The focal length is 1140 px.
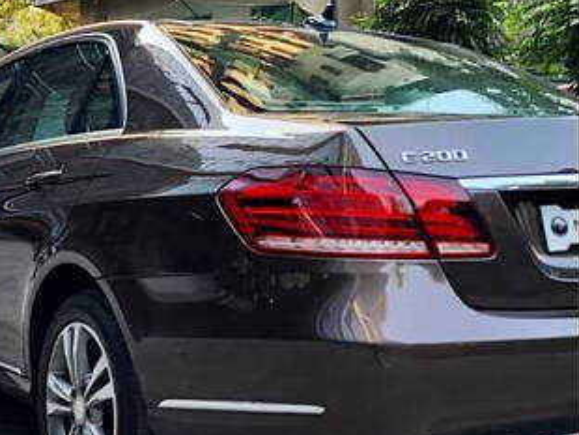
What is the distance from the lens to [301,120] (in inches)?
107

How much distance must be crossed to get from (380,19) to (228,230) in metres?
16.9

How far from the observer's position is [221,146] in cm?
274

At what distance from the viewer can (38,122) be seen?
371cm

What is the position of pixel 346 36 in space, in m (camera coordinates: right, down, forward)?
(0.18, -0.58, 3.64)

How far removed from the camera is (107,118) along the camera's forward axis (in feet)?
10.7

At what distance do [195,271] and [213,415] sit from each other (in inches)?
13.5

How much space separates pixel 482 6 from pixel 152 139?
1557 centimetres

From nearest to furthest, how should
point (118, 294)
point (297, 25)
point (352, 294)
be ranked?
1. point (352, 294)
2. point (118, 294)
3. point (297, 25)

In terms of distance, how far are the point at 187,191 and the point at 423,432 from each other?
2.61 ft

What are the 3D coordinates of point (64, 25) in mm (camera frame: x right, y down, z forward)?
(-6115, -5242, 30536)

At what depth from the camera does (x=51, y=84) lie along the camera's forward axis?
12.3 feet

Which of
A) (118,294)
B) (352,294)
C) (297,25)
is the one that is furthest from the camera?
(297,25)

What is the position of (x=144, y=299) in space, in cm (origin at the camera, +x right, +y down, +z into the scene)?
(-36, 21, 283)

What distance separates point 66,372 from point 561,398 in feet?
4.62

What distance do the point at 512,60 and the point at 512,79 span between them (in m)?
12.0

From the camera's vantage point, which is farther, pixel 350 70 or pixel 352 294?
pixel 350 70

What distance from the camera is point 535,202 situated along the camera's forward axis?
261 centimetres

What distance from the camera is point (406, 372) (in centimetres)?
243

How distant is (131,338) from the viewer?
288 cm

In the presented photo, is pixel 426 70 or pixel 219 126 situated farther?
pixel 426 70

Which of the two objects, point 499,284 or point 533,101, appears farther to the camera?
point 533,101

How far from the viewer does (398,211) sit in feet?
8.16
